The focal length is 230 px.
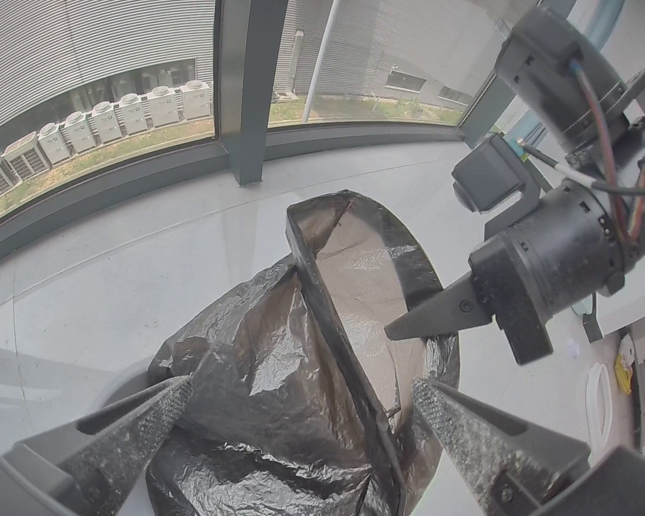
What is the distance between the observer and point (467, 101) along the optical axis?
104.4 centimetres

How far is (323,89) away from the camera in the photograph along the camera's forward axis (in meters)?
0.61

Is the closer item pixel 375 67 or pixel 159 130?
pixel 159 130

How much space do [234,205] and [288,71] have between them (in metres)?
0.38

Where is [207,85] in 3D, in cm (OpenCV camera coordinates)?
(-25.2, -40.2, 41.8)

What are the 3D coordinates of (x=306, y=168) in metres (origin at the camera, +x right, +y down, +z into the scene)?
(-0.043, -0.263, 0.659)

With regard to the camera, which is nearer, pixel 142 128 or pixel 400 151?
pixel 142 128

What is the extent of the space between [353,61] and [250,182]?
0.48 m

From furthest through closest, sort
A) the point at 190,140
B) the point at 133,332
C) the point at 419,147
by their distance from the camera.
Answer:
the point at 419,147 > the point at 190,140 > the point at 133,332

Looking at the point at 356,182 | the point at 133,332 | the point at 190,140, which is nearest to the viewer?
the point at 133,332

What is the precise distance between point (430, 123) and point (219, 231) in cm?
116.3

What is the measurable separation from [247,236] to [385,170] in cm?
54.2

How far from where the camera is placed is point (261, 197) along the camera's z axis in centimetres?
56.0

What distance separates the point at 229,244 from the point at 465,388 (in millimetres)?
666

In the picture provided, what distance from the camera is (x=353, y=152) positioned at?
0.77 meters

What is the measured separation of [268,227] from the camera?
52.6 centimetres

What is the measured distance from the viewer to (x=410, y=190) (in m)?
0.77

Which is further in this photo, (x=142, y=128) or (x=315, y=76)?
(x=315, y=76)

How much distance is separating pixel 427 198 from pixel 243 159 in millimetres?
620

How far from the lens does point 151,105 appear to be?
1.219ft

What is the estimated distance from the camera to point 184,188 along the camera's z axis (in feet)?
1.65

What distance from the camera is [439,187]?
0.84 metres

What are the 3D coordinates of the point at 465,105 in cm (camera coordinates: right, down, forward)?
(82.5, -86.0, 107.6)
